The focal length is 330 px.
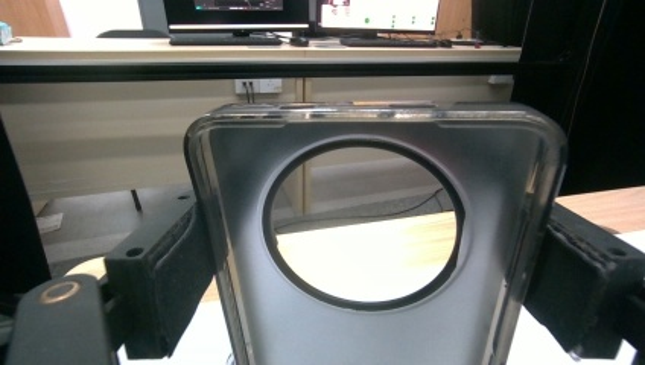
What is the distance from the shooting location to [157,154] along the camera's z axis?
121.8 centimetres

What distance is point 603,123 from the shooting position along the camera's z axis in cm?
121.8

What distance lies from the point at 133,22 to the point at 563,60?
4.063 meters

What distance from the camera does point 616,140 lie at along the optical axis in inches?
47.65

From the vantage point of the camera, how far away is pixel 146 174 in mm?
1235

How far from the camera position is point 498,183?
0.069m

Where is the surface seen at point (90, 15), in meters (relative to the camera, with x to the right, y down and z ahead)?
(-2.483, -1.784, 3.506)

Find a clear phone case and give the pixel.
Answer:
[305,189]

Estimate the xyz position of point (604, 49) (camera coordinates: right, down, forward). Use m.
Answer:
(0.970, -0.454, 1.120)

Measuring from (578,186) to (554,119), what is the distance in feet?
1.000

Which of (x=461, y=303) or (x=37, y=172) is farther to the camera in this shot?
(x=37, y=172)

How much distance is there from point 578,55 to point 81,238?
211.7 cm

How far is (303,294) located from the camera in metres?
0.082

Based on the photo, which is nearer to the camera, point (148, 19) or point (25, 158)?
point (25, 158)

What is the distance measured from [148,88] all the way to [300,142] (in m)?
1.242

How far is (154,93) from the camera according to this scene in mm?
1132

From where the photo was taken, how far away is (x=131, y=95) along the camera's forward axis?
1.111m

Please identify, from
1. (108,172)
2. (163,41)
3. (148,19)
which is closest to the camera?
(108,172)
